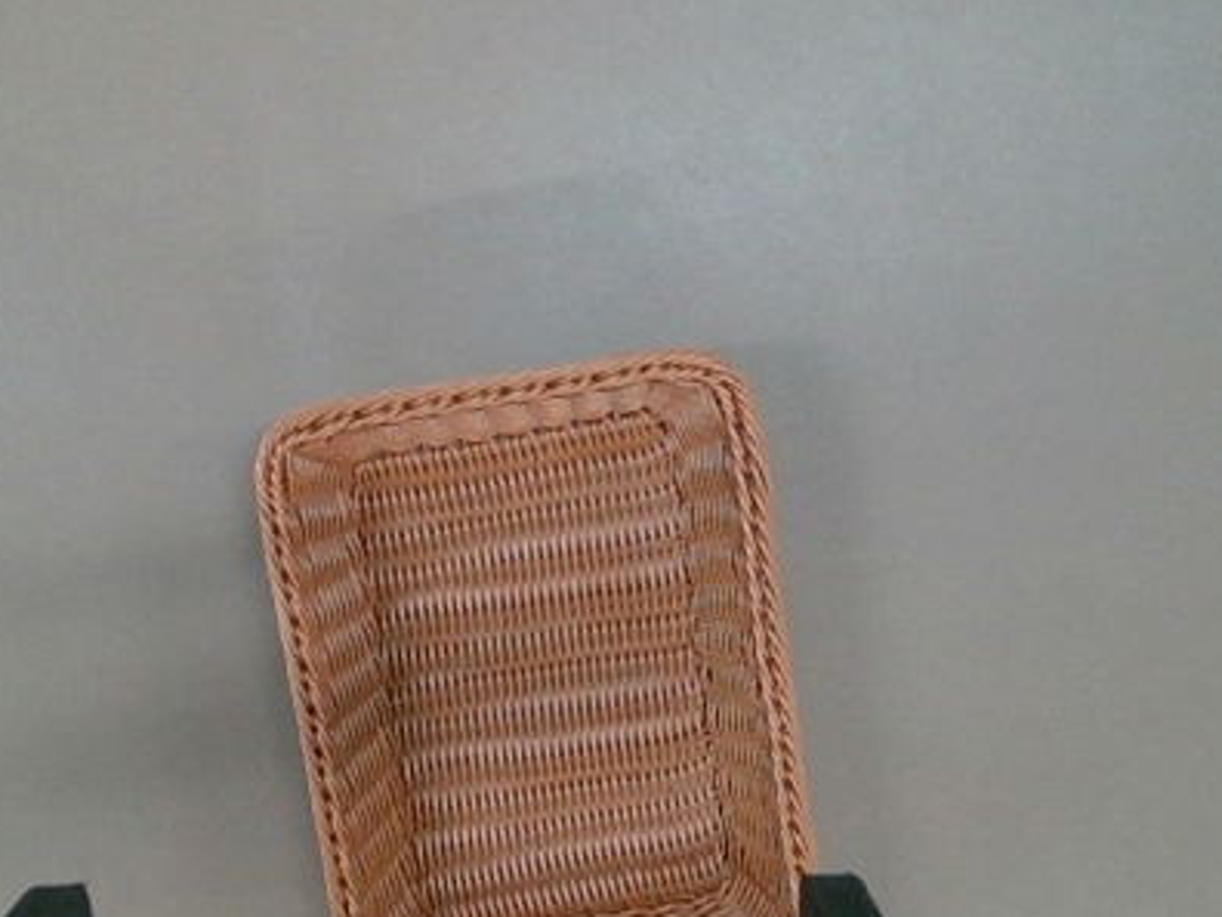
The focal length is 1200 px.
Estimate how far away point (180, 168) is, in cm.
61.5
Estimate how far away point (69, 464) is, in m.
0.638
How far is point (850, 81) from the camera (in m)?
0.596
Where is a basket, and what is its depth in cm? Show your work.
Pixel: (526, 566)
Endpoints: (303, 742), (789, 670)
Size in the image = √((789 − 303)² + (742 − 670)²) = 491 px
Actual size ≈ 24.3 cm
Depth = focal length × actual size / size in the image = 1200 × 24.3 / 491 = 59.4 cm
